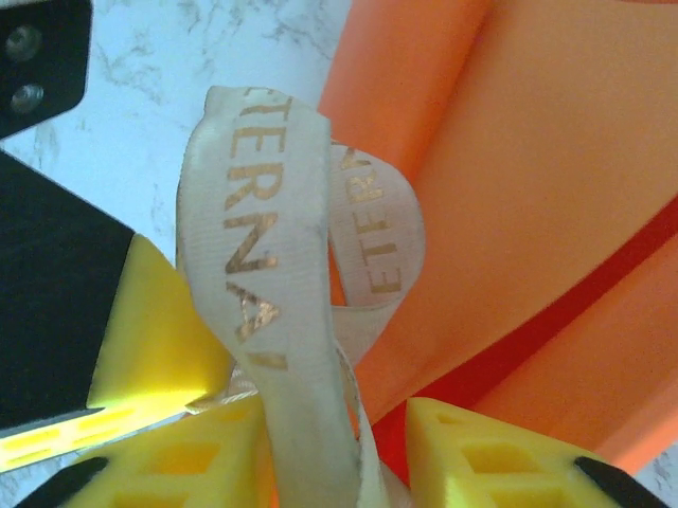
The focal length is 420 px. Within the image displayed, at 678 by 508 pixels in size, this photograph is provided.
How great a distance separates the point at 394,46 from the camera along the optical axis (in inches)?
5.75

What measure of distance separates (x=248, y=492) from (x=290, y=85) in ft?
0.648

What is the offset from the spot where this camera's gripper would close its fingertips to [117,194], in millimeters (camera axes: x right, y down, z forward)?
(-135, -74, 158)

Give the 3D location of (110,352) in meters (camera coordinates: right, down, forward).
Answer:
(-0.040, 0.017, 0.073)

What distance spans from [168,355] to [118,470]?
0.023 m

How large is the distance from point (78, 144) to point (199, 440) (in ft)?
0.884

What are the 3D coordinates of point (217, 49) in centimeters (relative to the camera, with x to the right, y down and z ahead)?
(-7.1, -12.2, 24.2)

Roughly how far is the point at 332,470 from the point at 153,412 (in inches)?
1.42

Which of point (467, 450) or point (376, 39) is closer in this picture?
point (467, 450)

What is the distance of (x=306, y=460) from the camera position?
6.9cm

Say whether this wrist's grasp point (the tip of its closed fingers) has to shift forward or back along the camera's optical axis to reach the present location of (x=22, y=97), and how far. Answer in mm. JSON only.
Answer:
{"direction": "forward", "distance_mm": 23}

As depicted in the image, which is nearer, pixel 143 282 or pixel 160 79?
pixel 143 282

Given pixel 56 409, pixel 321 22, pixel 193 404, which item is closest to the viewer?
pixel 56 409

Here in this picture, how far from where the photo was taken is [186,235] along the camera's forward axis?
0.227ft

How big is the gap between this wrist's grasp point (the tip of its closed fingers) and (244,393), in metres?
0.025

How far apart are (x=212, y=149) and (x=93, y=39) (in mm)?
288

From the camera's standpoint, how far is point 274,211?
0.068 m

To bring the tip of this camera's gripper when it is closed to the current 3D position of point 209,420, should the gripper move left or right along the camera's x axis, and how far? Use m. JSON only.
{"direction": "left", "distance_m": 0.025}

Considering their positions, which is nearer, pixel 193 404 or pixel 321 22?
pixel 193 404

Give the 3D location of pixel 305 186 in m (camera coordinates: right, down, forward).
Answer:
(-0.005, -0.012, 0.068)

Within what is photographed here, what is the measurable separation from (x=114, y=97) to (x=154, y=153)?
5.8 centimetres

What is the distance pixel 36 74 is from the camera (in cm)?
11.5

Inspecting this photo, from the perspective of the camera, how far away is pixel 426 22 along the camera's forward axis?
5.60 inches

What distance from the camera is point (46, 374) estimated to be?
66 mm

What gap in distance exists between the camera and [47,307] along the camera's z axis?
2.78 inches

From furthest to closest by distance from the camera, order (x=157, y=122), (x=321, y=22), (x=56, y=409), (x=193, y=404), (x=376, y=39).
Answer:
(x=157, y=122) → (x=321, y=22) → (x=376, y=39) → (x=193, y=404) → (x=56, y=409)

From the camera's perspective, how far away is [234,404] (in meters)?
0.084
